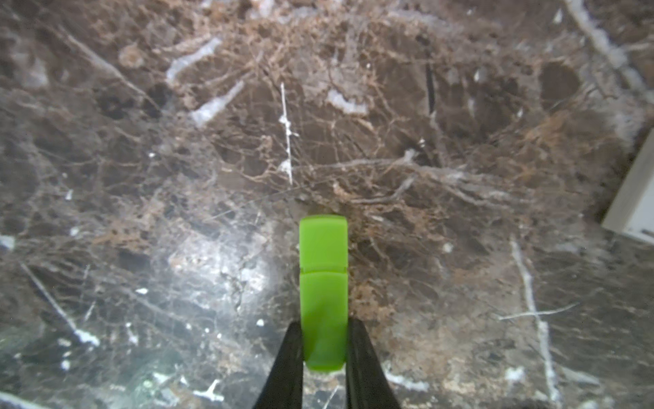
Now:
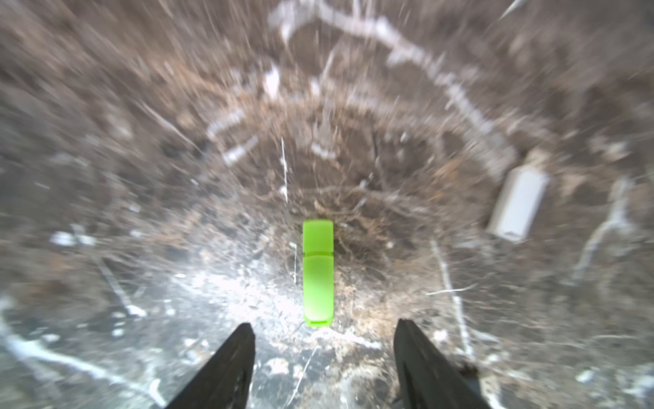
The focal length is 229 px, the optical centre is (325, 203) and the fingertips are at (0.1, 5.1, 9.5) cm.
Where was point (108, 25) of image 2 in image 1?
out of view
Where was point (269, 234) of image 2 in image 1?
[267, 233]
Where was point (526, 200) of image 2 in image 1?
out of view
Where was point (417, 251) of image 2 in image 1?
[488, 257]
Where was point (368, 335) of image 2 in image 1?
[409, 373]
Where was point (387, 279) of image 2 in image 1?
[441, 298]
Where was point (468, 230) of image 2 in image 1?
[571, 225]
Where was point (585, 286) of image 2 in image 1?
out of view
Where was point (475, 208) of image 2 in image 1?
[586, 191]
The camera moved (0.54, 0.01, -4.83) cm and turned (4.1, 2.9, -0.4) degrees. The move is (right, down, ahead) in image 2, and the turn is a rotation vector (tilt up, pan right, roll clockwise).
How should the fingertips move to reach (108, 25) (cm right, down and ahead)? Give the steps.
In image 1: out of view, so can't triangulate
Depth by eye: about 12.5 cm
Right of the camera: about -11.9 cm
Down from the camera: about -9.1 cm
Offset = (right, down, depth) - fingertips = (-11.9, -9.1, 12.5) - (0.1, 5.1, 9.5) = (-12.0, -14.2, 3.0) cm
Would closing now pinch that exact spot? no
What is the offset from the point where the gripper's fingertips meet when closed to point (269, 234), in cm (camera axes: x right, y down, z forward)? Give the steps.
In image 1: (267, 233)
Lens distortion: small
With the camera's turn undone = (267, 233) rotated by (-4.1, -2.9, 0.4) degrees = (253, 250)
Shift in x = 253 - 269 = -16 px
Pixels from centre = 253 - 325 = -72 px
Depth = (focal length * move right - pixels from centre * move ahead) / shift = (229 * 0.54 - (-72) * (-4.83)) / (-16) = (123.66 - 347.76) / (-16) = -224.1 / (-16) = 14.0 cm
Right of the camera = (x - centre x) * depth / focal length = (269 - 325) * 14.0 / 229 = -3.4 cm
Down from the camera = (y - centre y) * depth / focal length = (234 - 203) * 14.0 / 229 = 1.9 cm
Offset = (right, down, depth) - fingertips = (-3.4, 1.9, 14.0) - (0.1, 5.1, 9.5) = (-3.5, -3.2, 4.5) cm
Would closing now pinch that exact spot? no
